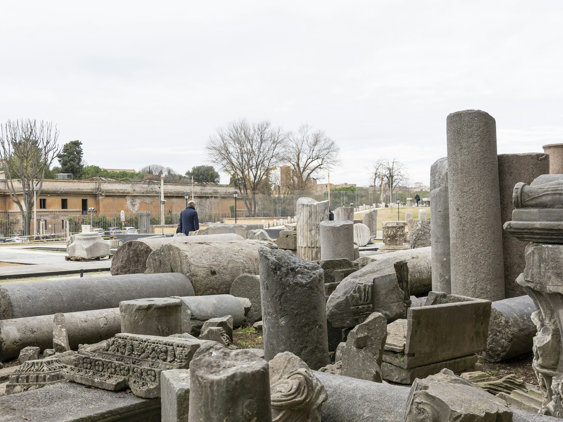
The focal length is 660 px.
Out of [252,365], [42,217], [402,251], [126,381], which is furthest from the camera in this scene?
[42,217]

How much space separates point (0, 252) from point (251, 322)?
54.2 feet

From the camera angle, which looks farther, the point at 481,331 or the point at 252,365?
the point at 481,331

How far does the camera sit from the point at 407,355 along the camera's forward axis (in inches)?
227

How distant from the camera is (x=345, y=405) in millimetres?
4243

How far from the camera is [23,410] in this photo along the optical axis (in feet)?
14.4

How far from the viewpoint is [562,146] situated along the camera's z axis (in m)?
13.7

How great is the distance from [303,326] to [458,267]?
9.93 ft

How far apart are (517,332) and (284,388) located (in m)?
3.69

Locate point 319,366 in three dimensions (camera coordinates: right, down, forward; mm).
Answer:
(324, 1352, 5679)

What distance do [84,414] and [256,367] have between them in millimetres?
2522

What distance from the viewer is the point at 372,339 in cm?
571

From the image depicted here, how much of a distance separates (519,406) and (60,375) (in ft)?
11.7

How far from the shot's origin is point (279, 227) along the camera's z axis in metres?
34.3

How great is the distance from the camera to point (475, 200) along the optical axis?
25.7 ft

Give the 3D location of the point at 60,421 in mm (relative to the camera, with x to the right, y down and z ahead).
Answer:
(-1439, 1370, 4136)

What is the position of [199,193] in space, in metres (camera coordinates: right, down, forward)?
(-6.73, -1.40, 53.92)

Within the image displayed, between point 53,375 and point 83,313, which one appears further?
point 83,313

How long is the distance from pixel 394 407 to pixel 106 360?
227 cm

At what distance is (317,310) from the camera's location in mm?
5716

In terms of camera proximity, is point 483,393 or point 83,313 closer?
point 483,393

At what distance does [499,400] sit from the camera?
353 centimetres

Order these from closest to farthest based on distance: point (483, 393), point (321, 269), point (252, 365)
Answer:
point (252, 365) → point (483, 393) → point (321, 269)
